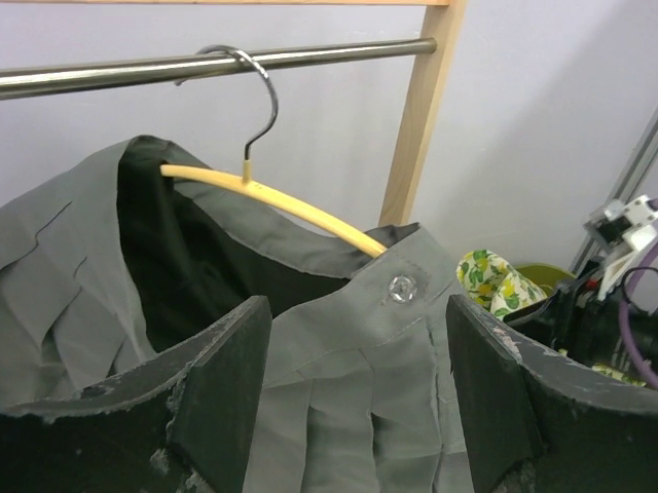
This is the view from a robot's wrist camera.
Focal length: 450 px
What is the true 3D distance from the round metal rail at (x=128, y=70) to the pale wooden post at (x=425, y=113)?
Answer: Approximately 0.212 m.
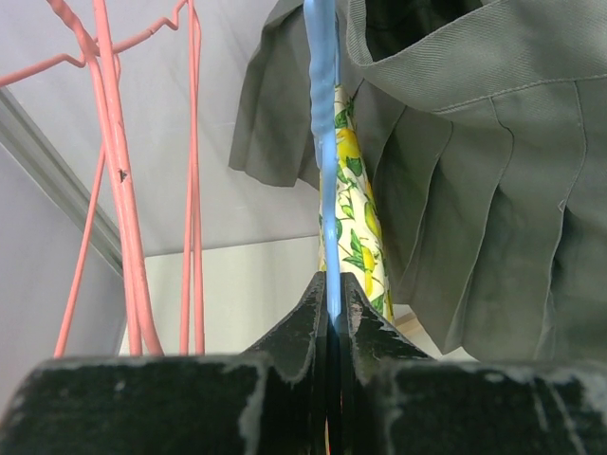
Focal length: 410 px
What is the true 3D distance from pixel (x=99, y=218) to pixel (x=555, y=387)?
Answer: Approximately 0.682 m.
